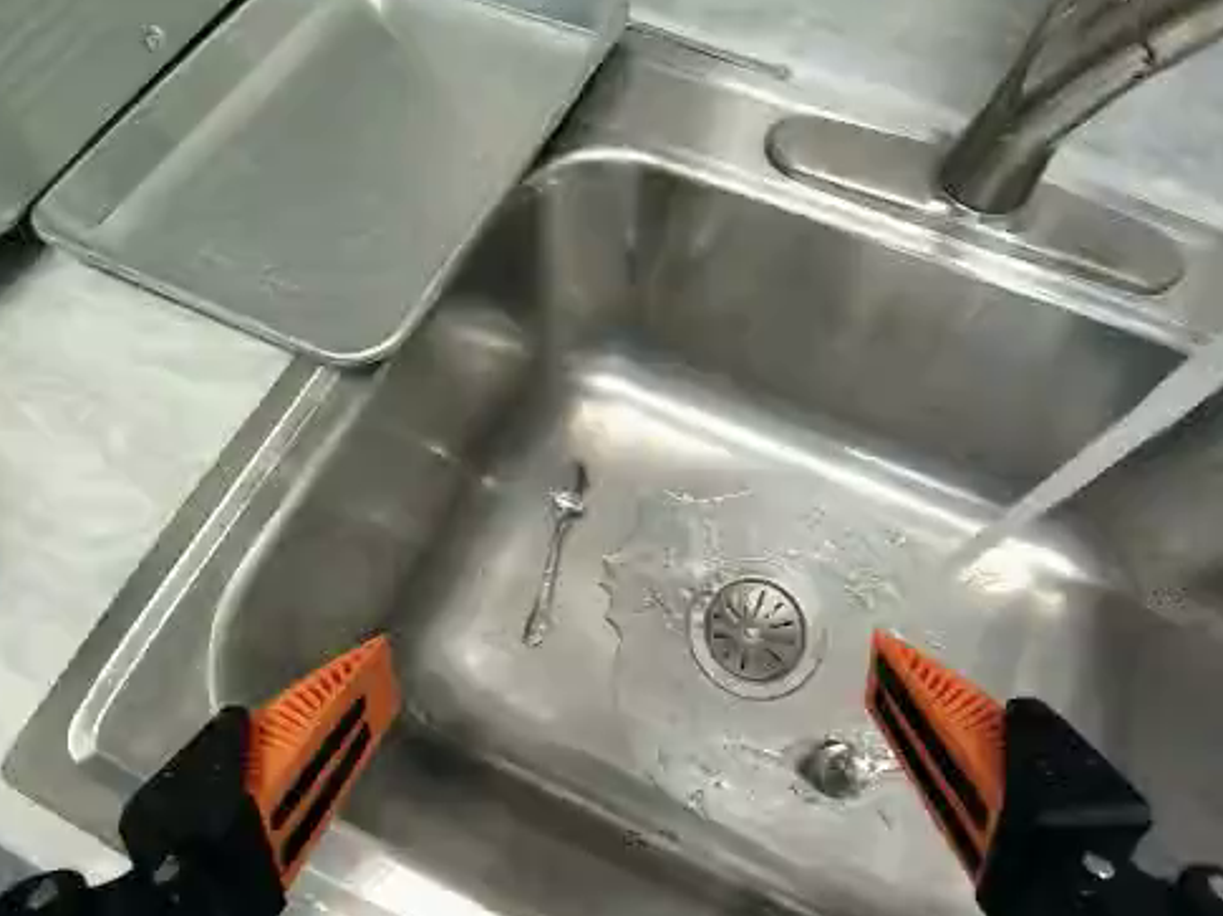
Query: Range to the metal tray? Measure in centimetres.
Result: 36.8
Query: Can you estimate how wide the drain at <750, 637> actually is? Measure in centimetres.
Result: 9.6
Query: how far away is the drain at <750, 637> from the camera in this shot
Measure in centimetres.
Result: 50.1
